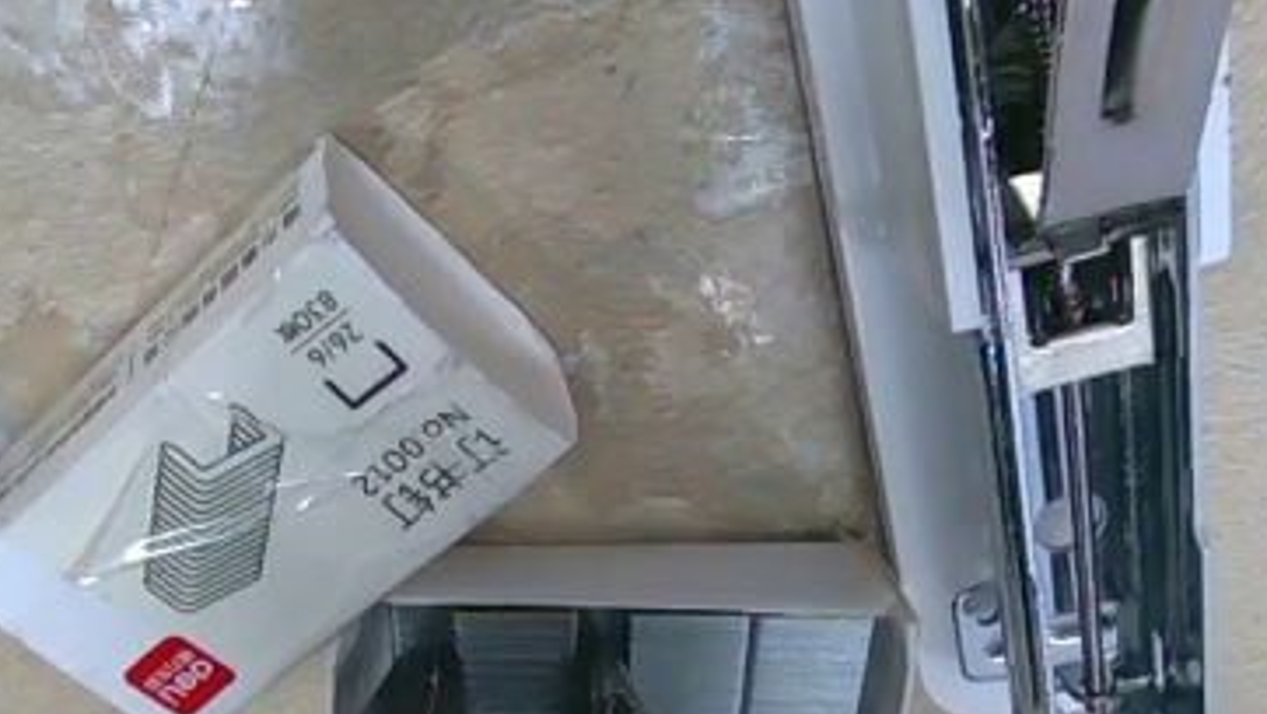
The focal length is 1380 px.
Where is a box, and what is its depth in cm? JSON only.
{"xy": [337, 400], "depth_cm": 11.9}
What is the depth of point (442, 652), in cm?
14.2
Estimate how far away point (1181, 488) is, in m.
0.115
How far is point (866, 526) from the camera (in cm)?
15.1
